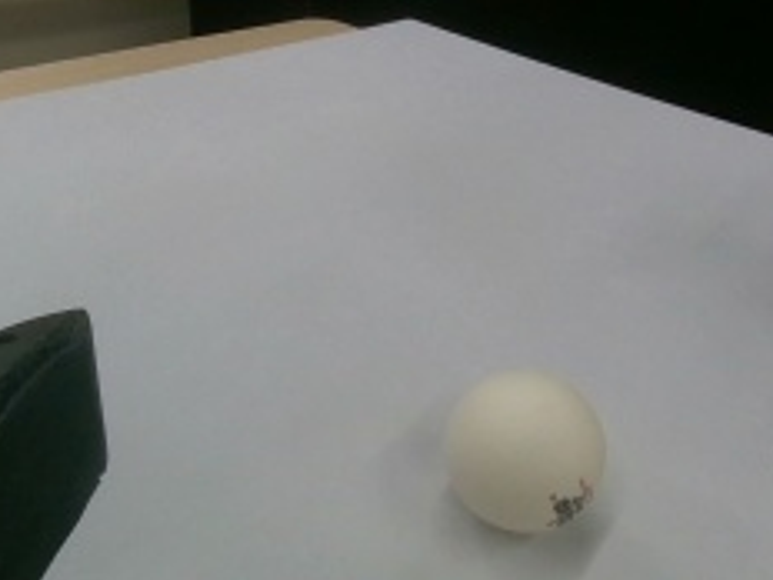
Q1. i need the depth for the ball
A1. 17 cm

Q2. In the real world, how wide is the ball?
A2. 4 cm

